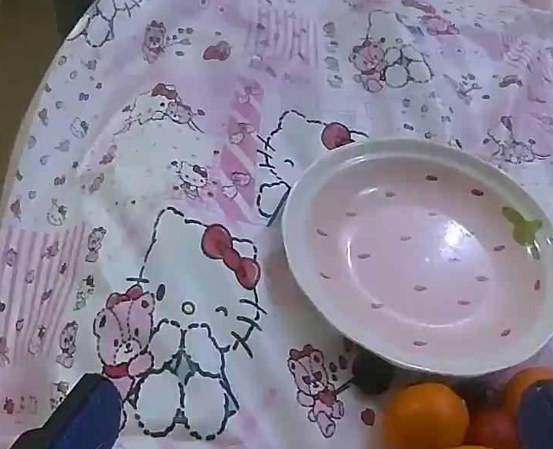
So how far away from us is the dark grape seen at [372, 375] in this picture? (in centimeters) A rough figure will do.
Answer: 25 cm
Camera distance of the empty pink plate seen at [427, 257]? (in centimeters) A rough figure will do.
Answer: 31 cm
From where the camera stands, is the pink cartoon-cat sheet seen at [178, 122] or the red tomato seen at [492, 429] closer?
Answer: The red tomato
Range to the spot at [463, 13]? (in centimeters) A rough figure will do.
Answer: 58 cm
